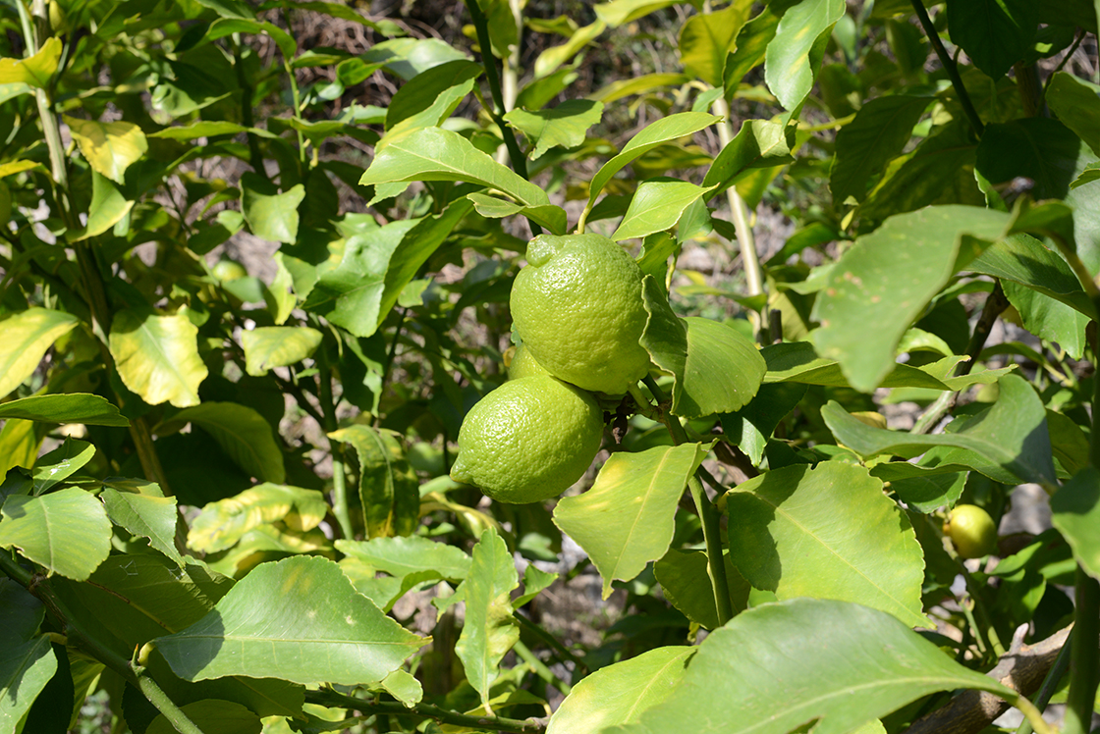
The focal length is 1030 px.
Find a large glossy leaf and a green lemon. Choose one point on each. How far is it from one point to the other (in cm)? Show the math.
Large glossy leaf: pixel (291, 629), depth ~ 45.6 cm
Green lemon: pixel (582, 311), depth ~ 42.4 cm
Offset across the image ~ 18.8 cm
Depth offset = 45.6 - 42.4 = 3.2 cm
Total distance = sqrt(offset across the image**2 + depth offset**2) = sqrt(18.8**2 + 3.2**2) = 19.1 cm
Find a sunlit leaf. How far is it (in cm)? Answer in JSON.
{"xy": [630, 509], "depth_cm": 40.2}
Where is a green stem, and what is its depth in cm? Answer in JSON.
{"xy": [707, 520], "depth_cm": 45.8}
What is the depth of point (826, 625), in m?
0.359
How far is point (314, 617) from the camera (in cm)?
46.0
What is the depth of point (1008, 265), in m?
0.428
